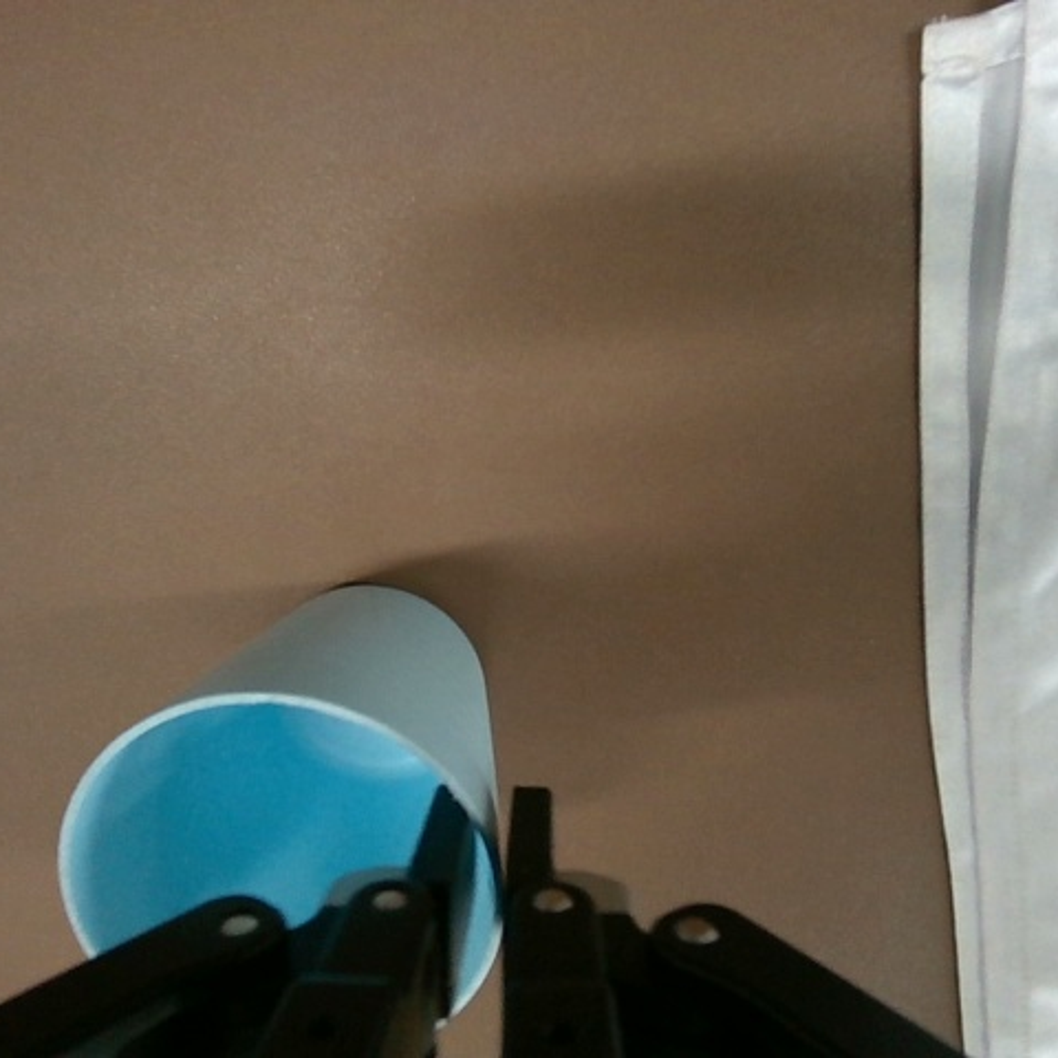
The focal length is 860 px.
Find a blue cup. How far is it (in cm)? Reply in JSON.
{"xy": [281, 787], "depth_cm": 20.5}
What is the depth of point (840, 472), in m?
0.21
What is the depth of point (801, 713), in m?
0.23
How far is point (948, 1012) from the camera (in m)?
0.25
